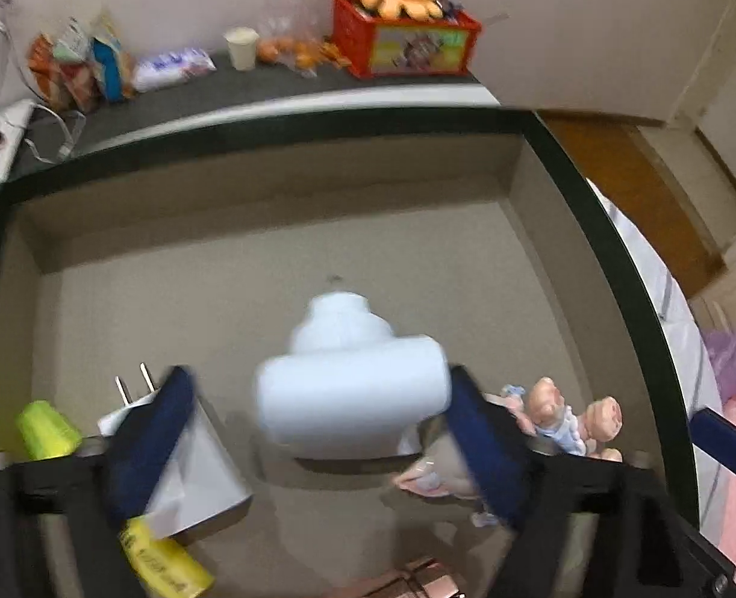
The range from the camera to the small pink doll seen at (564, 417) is 11.1 centimetres.
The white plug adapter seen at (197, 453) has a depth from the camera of 10.8 centimetres.
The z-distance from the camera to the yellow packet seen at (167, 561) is 9.7 centimetres.
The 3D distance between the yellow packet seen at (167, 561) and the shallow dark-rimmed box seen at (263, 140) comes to 17.8 centimetres.
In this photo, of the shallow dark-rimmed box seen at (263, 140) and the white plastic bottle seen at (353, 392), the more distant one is the shallow dark-rimmed box.
